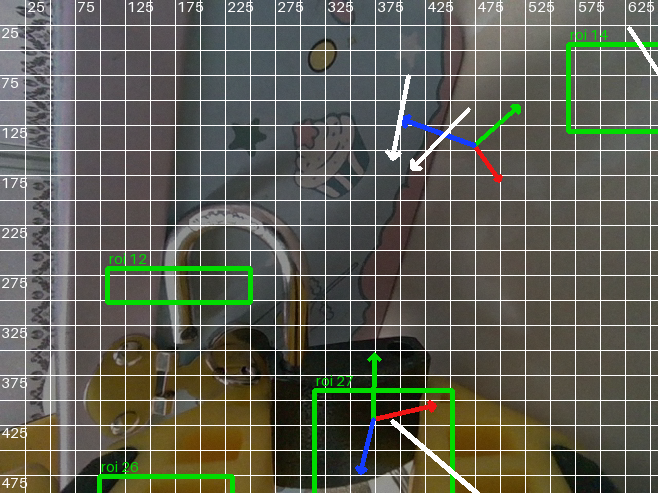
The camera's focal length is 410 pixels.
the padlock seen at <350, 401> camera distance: 3 inches
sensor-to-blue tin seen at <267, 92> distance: 3 inches
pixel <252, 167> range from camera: 3 inches
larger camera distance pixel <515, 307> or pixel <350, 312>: pixel <350, 312>
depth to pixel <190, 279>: 3 inches
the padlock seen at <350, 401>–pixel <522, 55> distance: 3 inches
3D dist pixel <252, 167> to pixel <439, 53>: 2 inches
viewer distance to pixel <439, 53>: 3 inches
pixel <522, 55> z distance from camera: 3 inches
